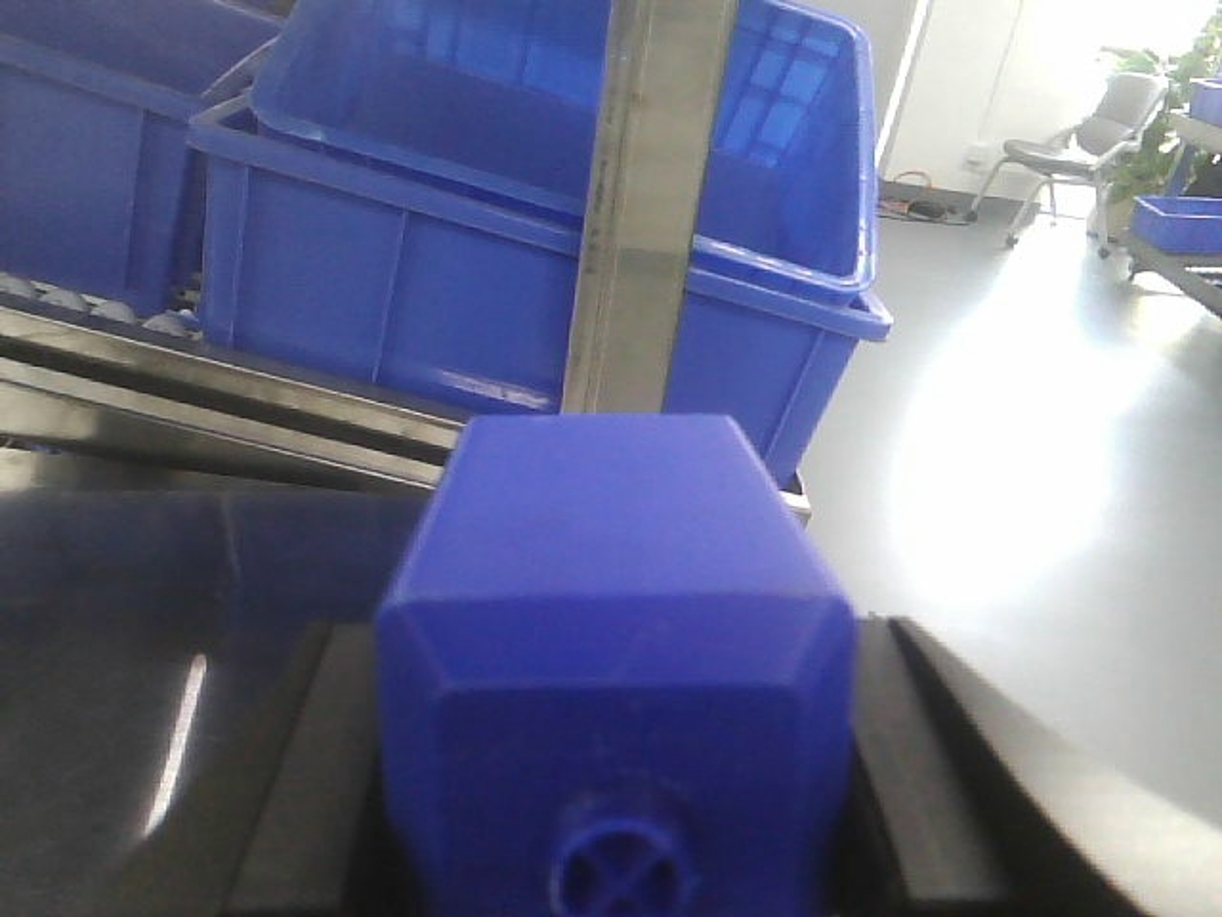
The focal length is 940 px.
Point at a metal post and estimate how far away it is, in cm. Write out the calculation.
Position in the image: (663, 42)
Edge pixels: (589, 197), (695, 211)
Apparent size = sqrt((695 - 589)**2 + (211 - 197)**2) = 107 px
Actual size ~ 6.1 cm
Distance from the camera = focal length * actual size / apparent size = 940 * 6.1 / 107 = 53.6 cm
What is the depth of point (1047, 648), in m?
1.906
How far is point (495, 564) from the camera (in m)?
0.079
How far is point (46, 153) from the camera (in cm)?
64.8
